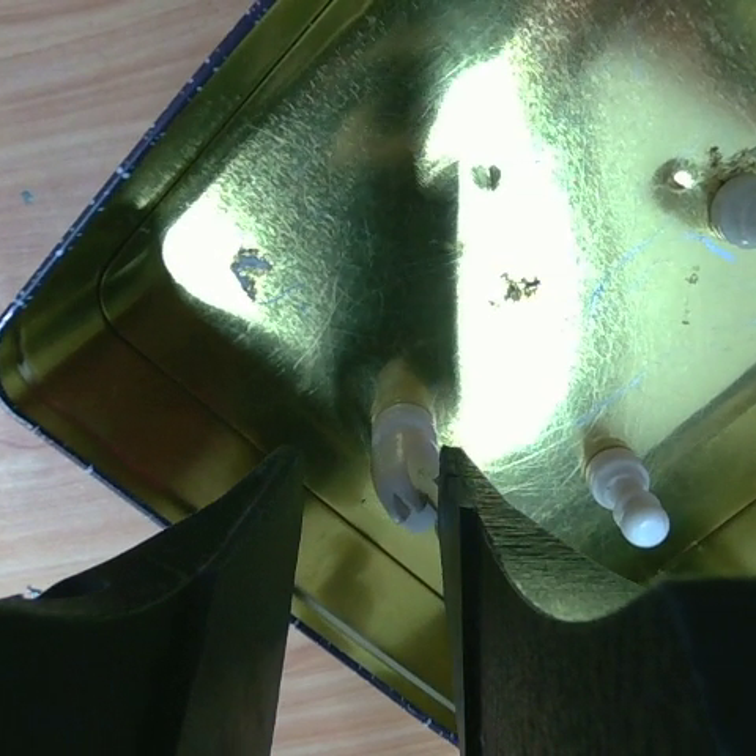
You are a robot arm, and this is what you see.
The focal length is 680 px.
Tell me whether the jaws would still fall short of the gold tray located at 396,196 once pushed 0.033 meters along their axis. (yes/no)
yes

